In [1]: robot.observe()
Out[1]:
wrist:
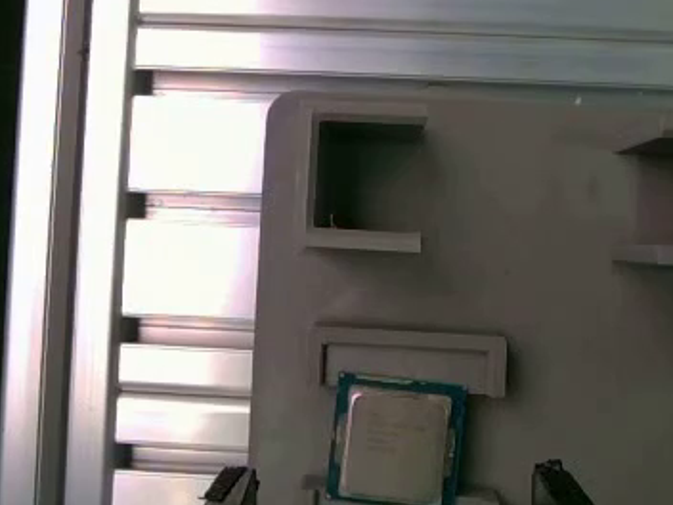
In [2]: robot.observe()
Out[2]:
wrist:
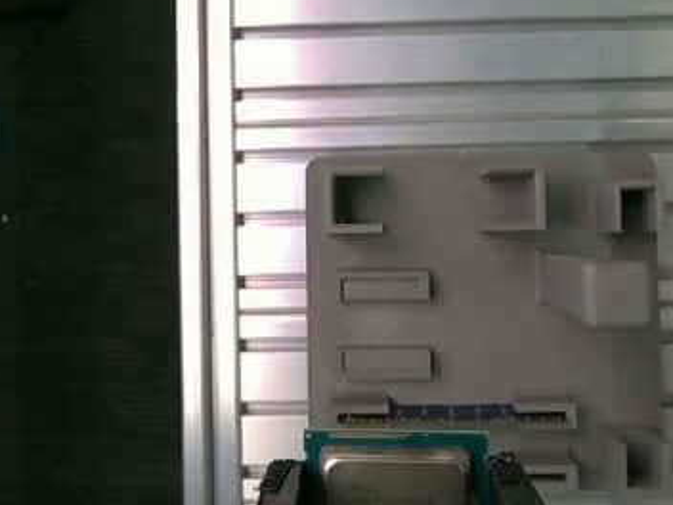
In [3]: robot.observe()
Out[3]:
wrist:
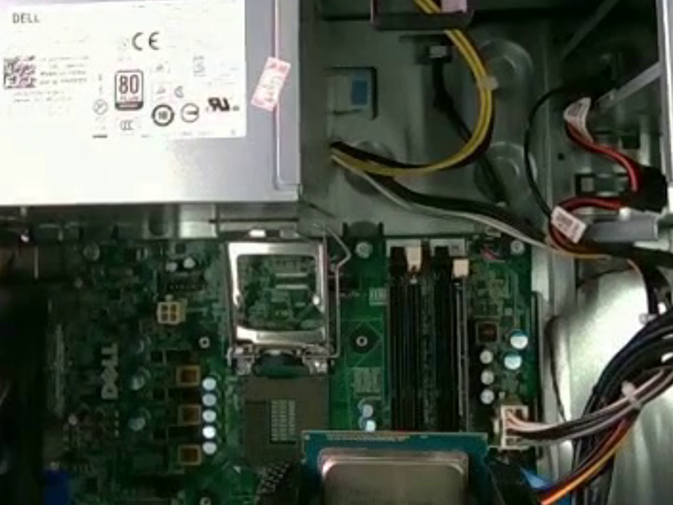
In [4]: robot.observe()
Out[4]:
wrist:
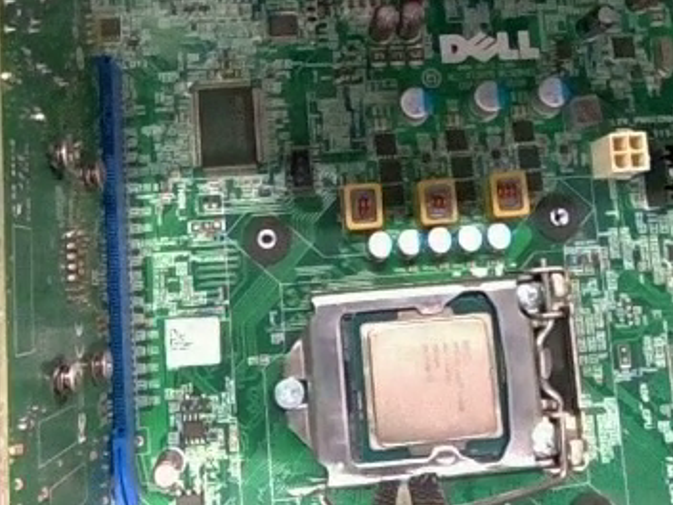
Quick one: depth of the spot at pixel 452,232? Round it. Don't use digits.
nineteen centimetres
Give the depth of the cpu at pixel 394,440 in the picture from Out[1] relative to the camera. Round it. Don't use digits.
twenty-two centimetres
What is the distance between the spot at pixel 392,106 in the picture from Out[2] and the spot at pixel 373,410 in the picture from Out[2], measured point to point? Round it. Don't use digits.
nineteen centimetres
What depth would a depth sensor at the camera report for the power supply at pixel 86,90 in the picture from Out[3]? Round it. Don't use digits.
twenty-three centimetres
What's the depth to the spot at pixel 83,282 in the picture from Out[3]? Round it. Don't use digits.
thirty-seven centimetres
